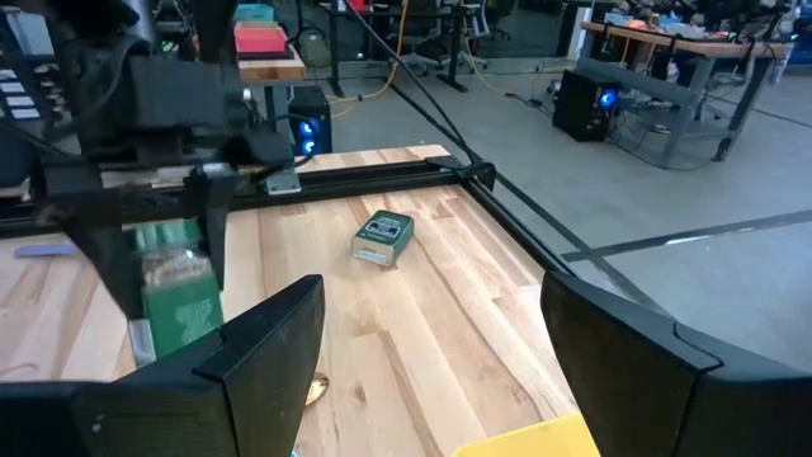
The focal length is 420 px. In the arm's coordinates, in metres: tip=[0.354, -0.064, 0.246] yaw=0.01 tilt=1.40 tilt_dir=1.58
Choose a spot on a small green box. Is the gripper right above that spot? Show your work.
Small green box: at (382, 239)
Where the gripper would land: below the picture
Error right in the picture ≈ -0.040 m
Error up in the picture ≈ 0.368 m
Picture right, in the arm's axes = (cos(yaw), sin(yaw)) = (cos(0.01), sin(0.01)) = (1.000, 0.010)
Picture up, in the arm's axes = (-sin(yaw), cos(yaw)) = (-0.010, 1.000)
Move = error right × picture right + error up × picture up = -0.040 × (1.000, 0.010) + 0.368 × (-0.010, 1.000) = (-0.044, 0.368) m
Goal = tip + move = (0.354, -0.064) + (-0.044, 0.368) = (0.310, 0.304) m
Distance to move = √((-0.044)² + 0.368²) = 0.371 m
Lined up (within 0.02 m)? 0.371 ≥ 0.02, so no
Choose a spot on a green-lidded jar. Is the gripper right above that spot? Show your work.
Green-lidded jar: at (179, 281)
Where the gripper would land: below the picture
Error right in the picture ≈ -0.141 m
Error up in the picture ≈ 0.104 m
Picture right, in the arm's axes = (cos(yaw), sin(yaw)) = (cos(0.01), sin(0.01)) = (1.000, 0.010)
Picture up, in the arm's axes = (-sin(yaw), cos(yaw)) = (-0.010, 1.000)
Move = error right × picture right + error up × picture up = -0.141 × (1.000, 0.010) + 0.104 × (-0.010, 1.000) = (-0.142, 0.103) m
Goal = tip + move = (0.354, -0.064) + (-0.142, 0.103) = (0.212, 0.039) m
Distance to move = √((-0.142)² + 0.103²) = 0.175 m
Lined up (within 0.02 m)? 0.175 ≥ 0.02, so no
